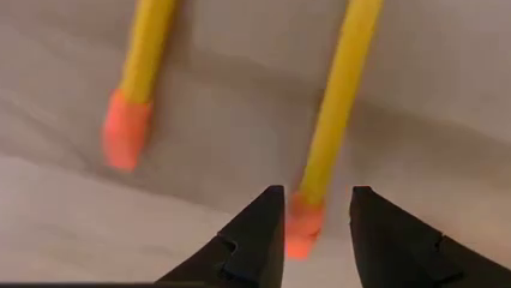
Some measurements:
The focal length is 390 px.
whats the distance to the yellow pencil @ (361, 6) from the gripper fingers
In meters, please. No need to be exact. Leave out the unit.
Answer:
0.05
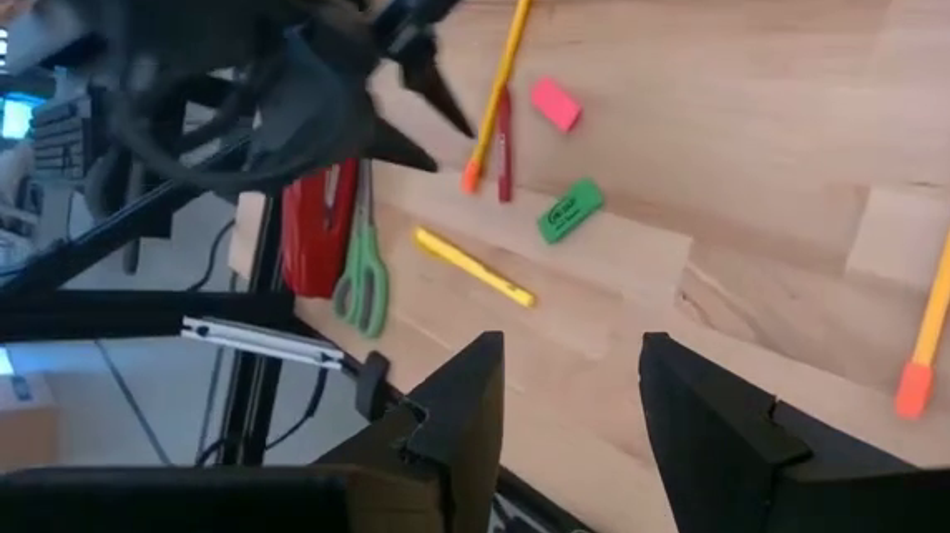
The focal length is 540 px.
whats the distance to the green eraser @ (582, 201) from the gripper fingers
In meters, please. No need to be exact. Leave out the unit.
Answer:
0.26
